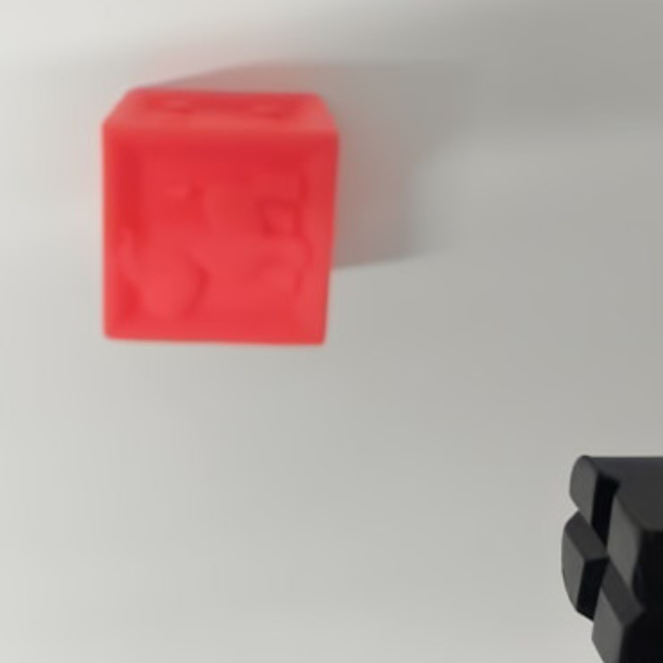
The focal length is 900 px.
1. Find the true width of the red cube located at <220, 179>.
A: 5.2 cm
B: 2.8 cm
A
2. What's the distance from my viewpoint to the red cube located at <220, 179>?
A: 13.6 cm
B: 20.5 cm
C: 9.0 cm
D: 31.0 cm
B
